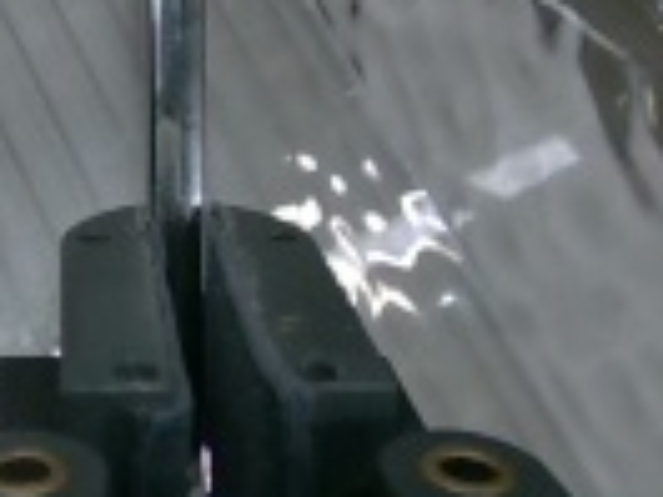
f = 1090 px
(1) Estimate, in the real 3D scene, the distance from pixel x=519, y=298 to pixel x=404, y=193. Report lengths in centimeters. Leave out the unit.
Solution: 3.0
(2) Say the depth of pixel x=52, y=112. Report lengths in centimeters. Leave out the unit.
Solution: 20.2
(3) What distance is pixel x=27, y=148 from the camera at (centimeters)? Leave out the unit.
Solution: 19.8
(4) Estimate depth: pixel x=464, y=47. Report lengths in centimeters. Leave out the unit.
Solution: 18.7
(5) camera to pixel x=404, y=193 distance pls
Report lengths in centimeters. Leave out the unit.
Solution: 21.4
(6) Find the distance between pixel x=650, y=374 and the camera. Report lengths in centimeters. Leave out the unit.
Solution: 17.9
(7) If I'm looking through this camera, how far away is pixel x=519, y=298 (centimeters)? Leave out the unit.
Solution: 20.2
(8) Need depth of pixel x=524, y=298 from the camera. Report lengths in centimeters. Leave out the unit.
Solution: 20.1
